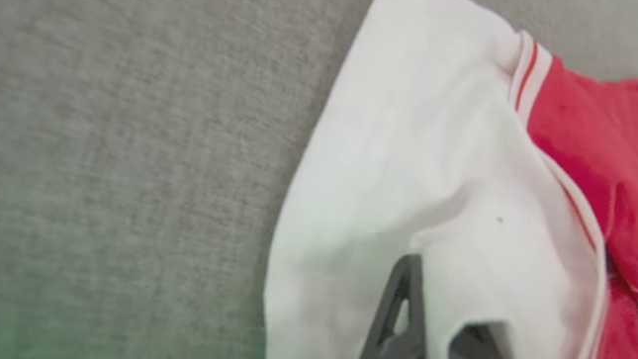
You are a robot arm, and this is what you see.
Less than 200 millimeters from the camera: is that where point (x=126, y=258) is? Answer yes or no. -> yes
how far between point (x=174, y=168) and point (x=126, y=258) -> Around 20 millimeters, point to point.
Estimate depth: point (x=163, y=18). -> 115 millimeters, roughly.
